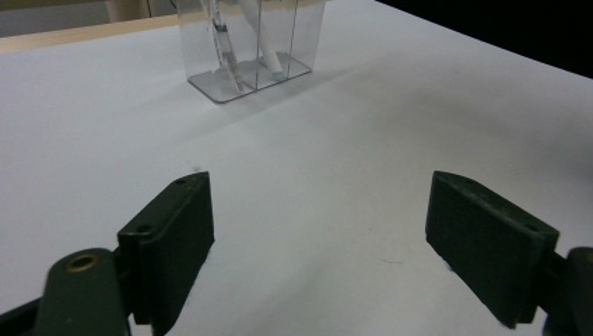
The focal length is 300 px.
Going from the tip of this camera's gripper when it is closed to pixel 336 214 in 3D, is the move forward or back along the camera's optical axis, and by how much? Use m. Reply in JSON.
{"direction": "forward", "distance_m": 0.085}

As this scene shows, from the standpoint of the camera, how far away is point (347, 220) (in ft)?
0.64

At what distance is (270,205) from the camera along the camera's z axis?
0.649 feet

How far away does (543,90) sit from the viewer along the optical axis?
378 mm

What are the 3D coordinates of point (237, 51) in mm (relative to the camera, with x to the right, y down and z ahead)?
(-49, -96, 248)

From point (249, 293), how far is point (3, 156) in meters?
0.19

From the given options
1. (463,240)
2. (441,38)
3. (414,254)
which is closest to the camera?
(463,240)

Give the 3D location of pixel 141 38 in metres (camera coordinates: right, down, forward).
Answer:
(-0.182, -0.153, 0.355)

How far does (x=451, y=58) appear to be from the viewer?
0.42m

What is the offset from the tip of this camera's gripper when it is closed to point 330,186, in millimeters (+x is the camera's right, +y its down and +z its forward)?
(15, 6, 102)

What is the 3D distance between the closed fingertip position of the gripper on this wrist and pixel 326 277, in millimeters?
74

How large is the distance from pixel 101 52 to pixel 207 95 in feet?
0.47

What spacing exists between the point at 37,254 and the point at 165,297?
13.8 cm

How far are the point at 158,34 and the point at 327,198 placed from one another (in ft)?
1.02

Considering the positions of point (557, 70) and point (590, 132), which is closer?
point (590, 132)

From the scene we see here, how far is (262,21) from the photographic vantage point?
0.25m

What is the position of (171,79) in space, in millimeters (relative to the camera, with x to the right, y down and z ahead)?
(-123, -88, 297)

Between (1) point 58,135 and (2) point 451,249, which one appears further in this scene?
(1) point 58,135

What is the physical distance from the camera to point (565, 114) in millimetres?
340

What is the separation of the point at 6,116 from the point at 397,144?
309 millimetres

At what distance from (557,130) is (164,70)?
409 mm

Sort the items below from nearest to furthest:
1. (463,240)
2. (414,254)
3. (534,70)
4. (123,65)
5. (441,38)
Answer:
(463,240) → (414,254) → (123,65) → (534,70) → (441,38)

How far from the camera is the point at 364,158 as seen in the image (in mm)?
242

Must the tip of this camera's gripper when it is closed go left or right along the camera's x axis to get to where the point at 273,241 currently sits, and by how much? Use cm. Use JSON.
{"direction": "left", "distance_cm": 2.3}

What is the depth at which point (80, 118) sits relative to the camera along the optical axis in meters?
0.24

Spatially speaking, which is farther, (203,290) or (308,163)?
(308,163)

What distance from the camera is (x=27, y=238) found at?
161mm
